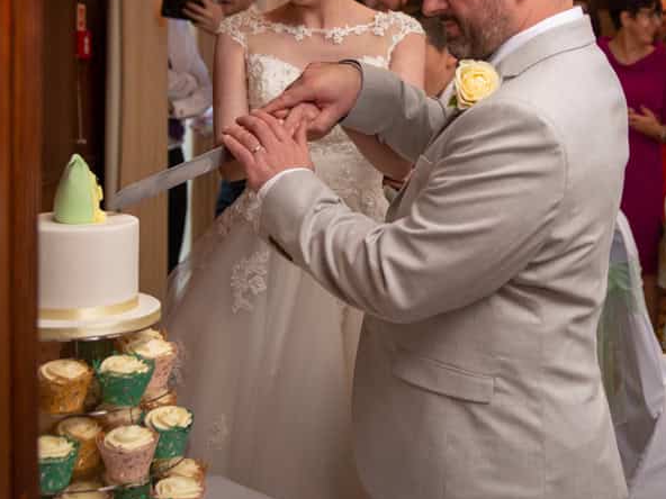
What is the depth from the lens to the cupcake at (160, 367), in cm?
136.1
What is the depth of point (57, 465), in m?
1.187
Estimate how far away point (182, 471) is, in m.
1.354
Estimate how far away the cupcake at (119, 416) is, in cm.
129.1
